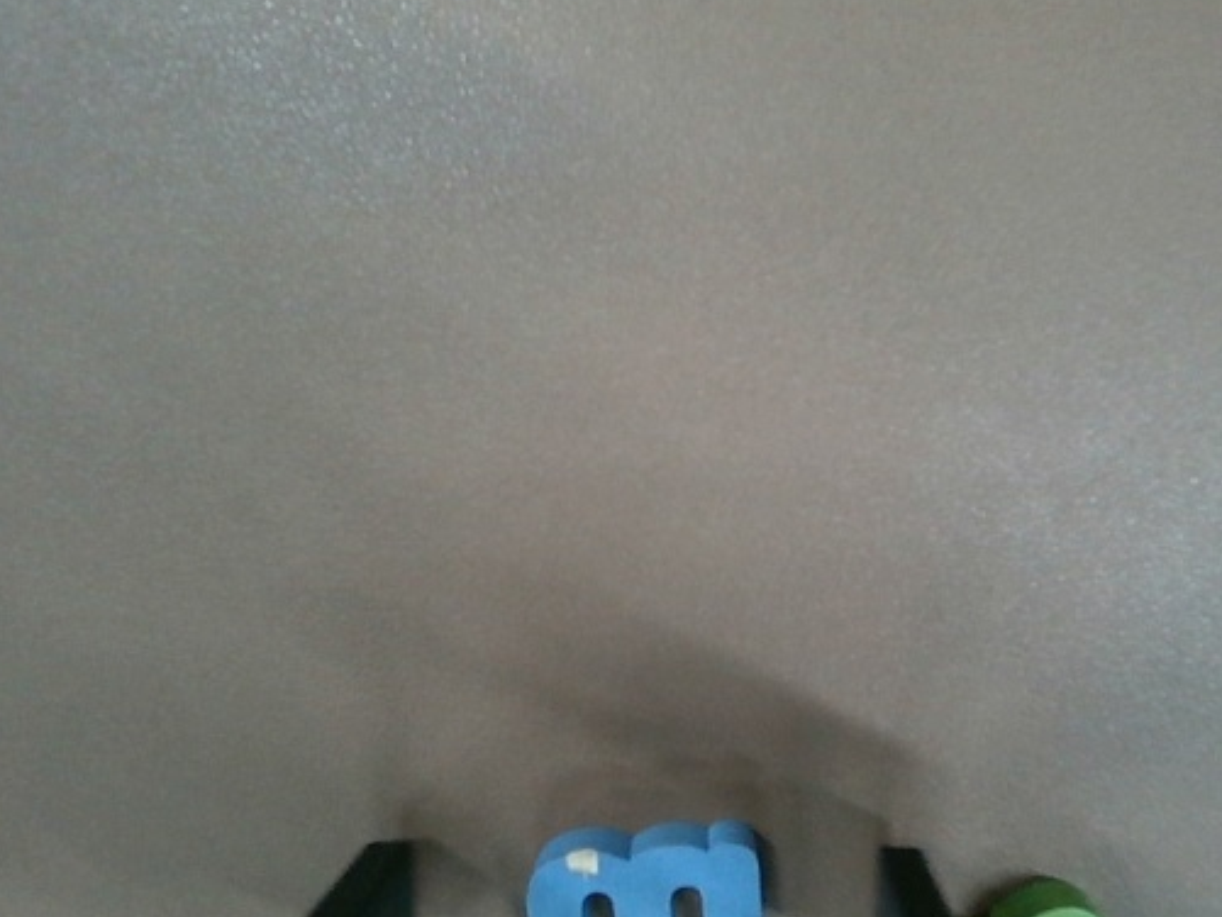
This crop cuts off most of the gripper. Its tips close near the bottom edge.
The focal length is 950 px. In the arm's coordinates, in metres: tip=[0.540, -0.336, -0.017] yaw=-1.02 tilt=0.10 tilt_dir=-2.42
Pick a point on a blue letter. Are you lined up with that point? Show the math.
Blue letter: at (637, 874)
Spot straight below the gripper: (643, 914)
Offset right in the image ≈ 0.001 m
Offset up in the image ≈ 0.017 m
Image right, in the arm's axes = (cos(yaw), sin(yaw)) = (cos(-1.02), sin(-1.02)) = (0.523, -0.852)
Image up, in the arm's axes = (-sin(yaw), cos(yaw)) = (0.852, 0.523)
Move = offset right * image right + offset up * image up = 0.001 * (0.523, -0.852) + 0.017 * (0.852, 0.523) = (0.015, 0.008) m
Target = tip + move = (0.540, -0.336) + (0.015, 0.008) = (0.555, -0.328) m
Distance to move = sqrt(0.015^2 + 0.008^2) = 0.017 m
Lined up (within 0.02 m)? 0.017 < 0.02, so yes
